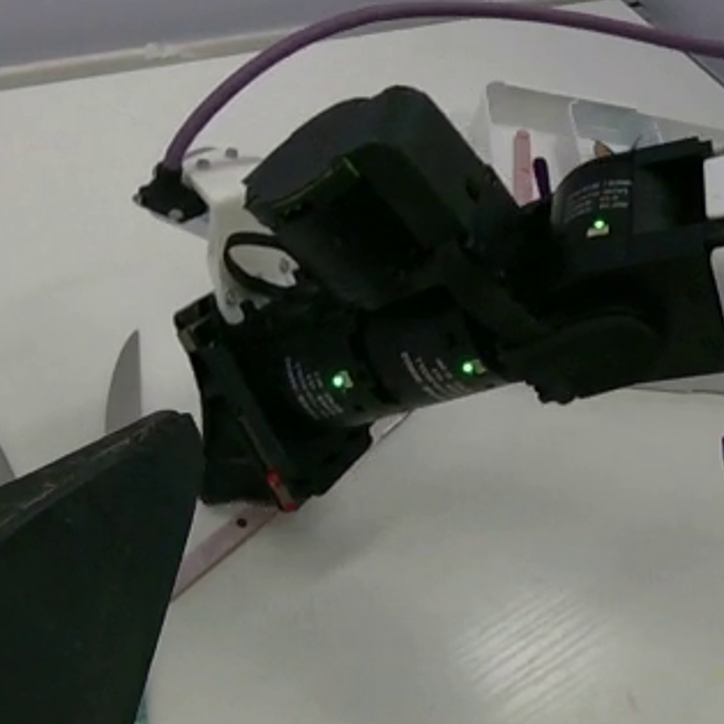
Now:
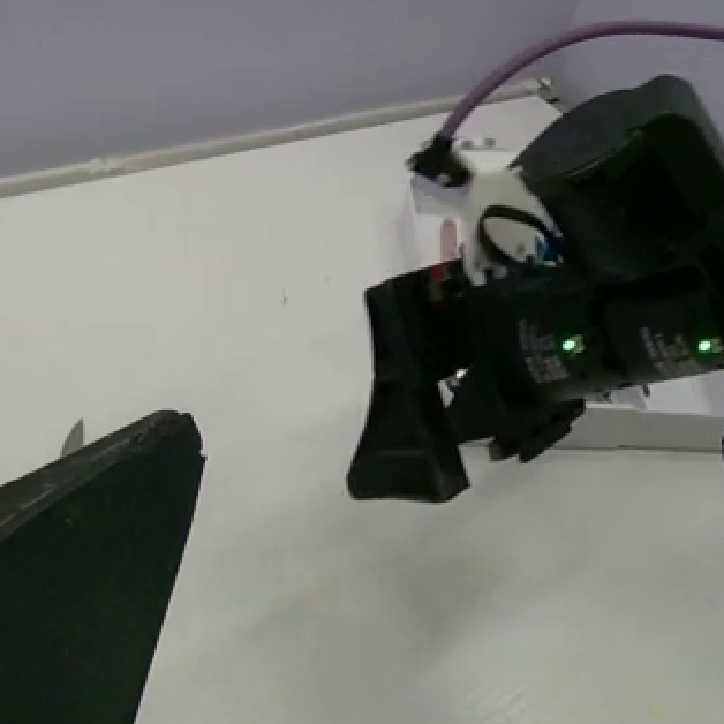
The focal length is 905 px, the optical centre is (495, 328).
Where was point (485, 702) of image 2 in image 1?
[545, 657]
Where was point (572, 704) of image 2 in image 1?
[635, 664]
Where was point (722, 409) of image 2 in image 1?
out of view
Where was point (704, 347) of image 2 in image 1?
moved
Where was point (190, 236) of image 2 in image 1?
[246, 136]
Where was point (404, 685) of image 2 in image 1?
[462, 635]
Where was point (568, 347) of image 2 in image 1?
moved
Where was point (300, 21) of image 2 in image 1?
out of view
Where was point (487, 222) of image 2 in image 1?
moved
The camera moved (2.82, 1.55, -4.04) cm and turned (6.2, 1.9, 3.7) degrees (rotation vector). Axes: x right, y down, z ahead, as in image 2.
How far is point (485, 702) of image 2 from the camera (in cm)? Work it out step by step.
In image 1: (545, 657)
Lens distortion: small
With the camera's turn undone = (545, 657) rotated by (-6.2, -1.9, -3.7) degrees = (542, 769)
Parallax in y = 769 - 702 = 67 px
Pixels from centre = 769 - 328 = 441 px
Depth = (focal length · move down - pixels from centre · move ahead) / parallax = (905 · 1.55 - 441 · (-4.04)) / 67 = (1402.75 - (-1781.64)) / 67 = 3184.39 / 67 = 47.5 cm
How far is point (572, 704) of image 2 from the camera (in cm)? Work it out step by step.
In image 1: (635, 664)
Lens distortion: small
With the camera's turn undone = (635, 664) rotated by (-6.2, -1.9, -3.7) degrees = (636, 769)
Parallax in y = 769 - 704 = 65 px
Pixels from centre = 769 - 328 = 441 px
Depth = (focal length · move down - pixels from centre · move ahead) / parallax = (905 · 1.55 - 441 · (-4.04)) / 65 = (1402.75 - (-1781.64)) / 65 = 3184.39 / 65 = 49.0 cm
